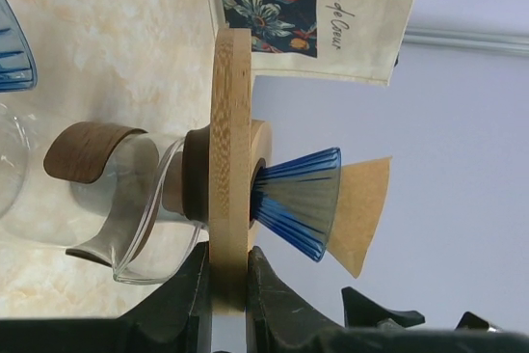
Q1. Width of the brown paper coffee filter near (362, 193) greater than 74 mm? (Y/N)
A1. N

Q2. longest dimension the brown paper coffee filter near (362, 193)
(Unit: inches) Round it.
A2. I'd guess 3 in.

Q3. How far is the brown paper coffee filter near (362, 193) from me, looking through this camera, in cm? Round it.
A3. Roughly 26 cm.

